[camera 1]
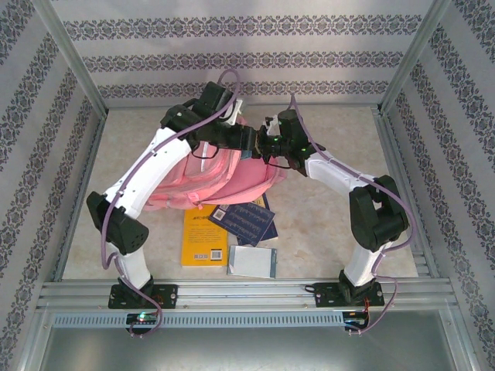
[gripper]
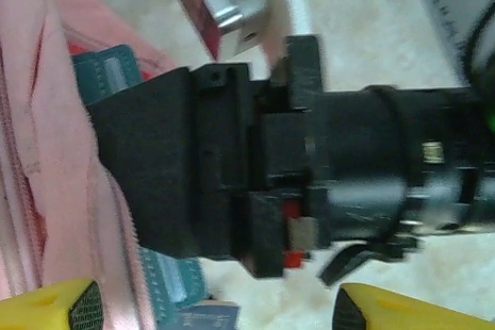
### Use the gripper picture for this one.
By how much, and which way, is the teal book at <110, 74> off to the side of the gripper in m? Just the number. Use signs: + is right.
-0.042

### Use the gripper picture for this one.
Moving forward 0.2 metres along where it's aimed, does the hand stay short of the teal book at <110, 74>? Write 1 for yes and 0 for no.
0

